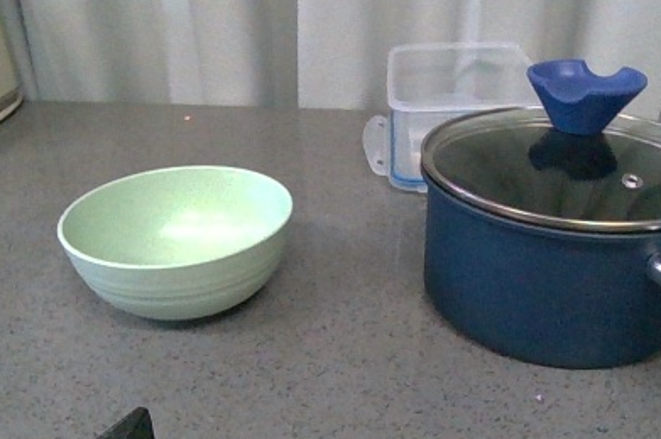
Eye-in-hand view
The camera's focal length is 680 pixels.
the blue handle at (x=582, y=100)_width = 4.6 cm
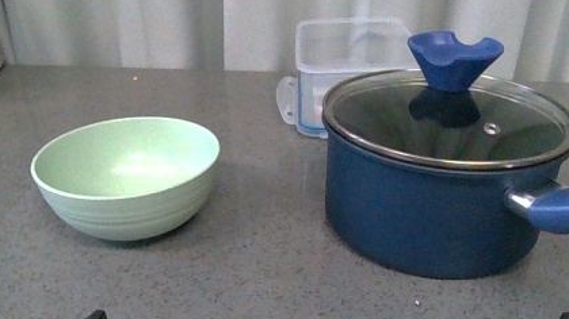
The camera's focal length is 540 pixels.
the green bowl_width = 12.0 cm
